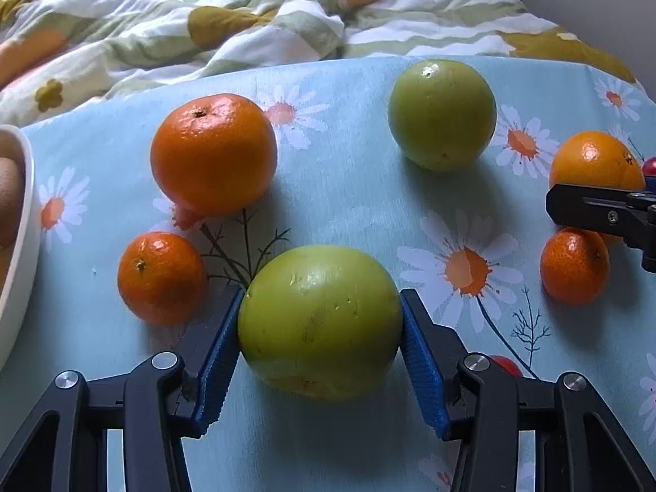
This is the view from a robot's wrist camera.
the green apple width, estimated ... 0.048 meters
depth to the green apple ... 0.087 meters
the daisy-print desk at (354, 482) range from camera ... 0.099 meters
